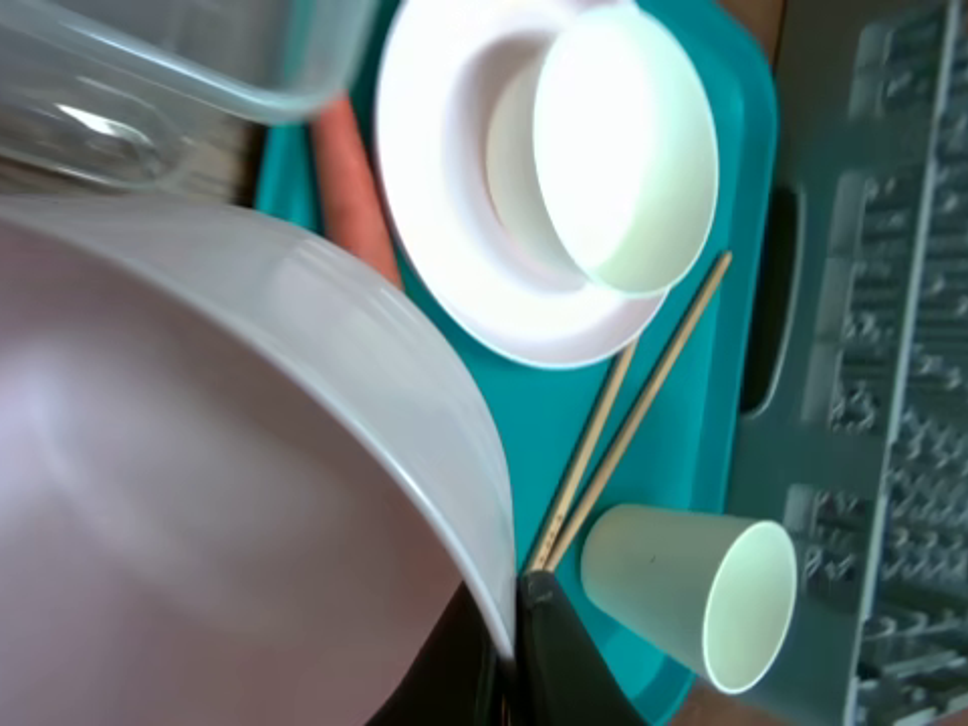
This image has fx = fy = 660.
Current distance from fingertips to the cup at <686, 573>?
21.1 centimetres
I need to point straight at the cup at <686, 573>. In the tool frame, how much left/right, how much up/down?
7.6 centimetres to the right and 13.4 centimetres down
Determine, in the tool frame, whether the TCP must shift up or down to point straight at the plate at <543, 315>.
down
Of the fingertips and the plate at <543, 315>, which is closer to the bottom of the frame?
the fingertips
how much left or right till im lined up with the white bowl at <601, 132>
4.5 centimetres to the right
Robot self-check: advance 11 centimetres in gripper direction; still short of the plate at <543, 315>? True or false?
true
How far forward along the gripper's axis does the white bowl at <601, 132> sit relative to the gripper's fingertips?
27.0 centimetres
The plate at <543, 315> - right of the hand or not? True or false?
true
